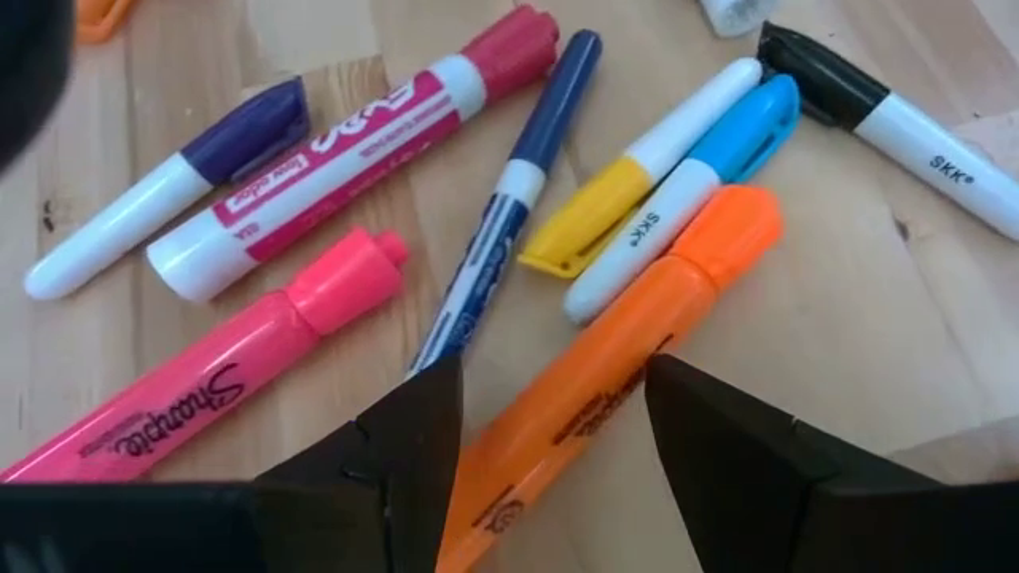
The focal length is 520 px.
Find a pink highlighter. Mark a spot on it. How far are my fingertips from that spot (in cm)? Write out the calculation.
Where the fingertips would meet: at (560, 381), depth: about 11.0 cm
Pink highlighter: at (182, 397), depth: about 11.4 cm
Ahead = object depth - fingertip depth = 11.4 - 11.0 = 0.4 cm
Right of the fingertips: about -8.4 cm
Down from the fingertips: about 0.5 cm
Total distance = sqrt(ahead^2 + right^2 + down^2) = sqrt(0.4^2 + (-8.4)^2 + 0.5^2) = 8.4 cm
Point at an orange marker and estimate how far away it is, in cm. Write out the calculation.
Position in the image: (535, 438)
Edge pixels: (569, 349), (622, 400)
Apparent size = sqrt((622 - 569)^2 + (400 - 349)^2) = 74 px
Real size: about 1.5 cm
Distance from the camera = focal length * real size / apparent size = 520 * 1.5 / 74 = 10.5 cm
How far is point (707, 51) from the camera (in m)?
0.15
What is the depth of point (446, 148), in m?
0.15
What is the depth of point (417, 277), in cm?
13.4
